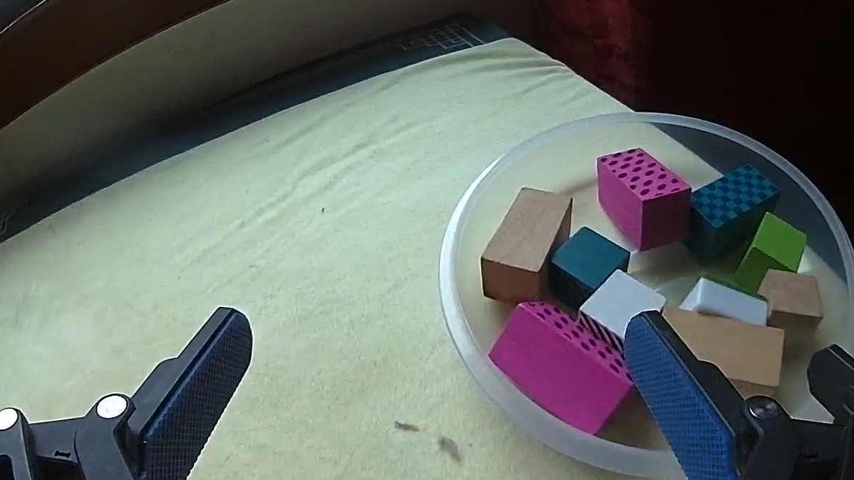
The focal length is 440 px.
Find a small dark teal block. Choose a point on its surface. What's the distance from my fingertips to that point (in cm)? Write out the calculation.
Where the fingertips would meet: at (434, 296), depth ≈ 13.1 cm
Small dark teal block: at (591, 262), depth ≈ 19.5 cm
Forward = object depth − fingertip depth = 19.5 − 13.1 = 6.4 cm
Right of the fingertips ≈ 7.3 cm
Down from the fingertips ≈ 0.3 cm
Distance = √(forward² + right² + down²) = √(6.4² + 7.3² + 0.3²) = 9.7 cm
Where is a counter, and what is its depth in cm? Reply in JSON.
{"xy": [262, 241], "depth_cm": 29.3}
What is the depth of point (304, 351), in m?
0.22
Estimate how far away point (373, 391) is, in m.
0.20
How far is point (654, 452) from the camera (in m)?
0.12
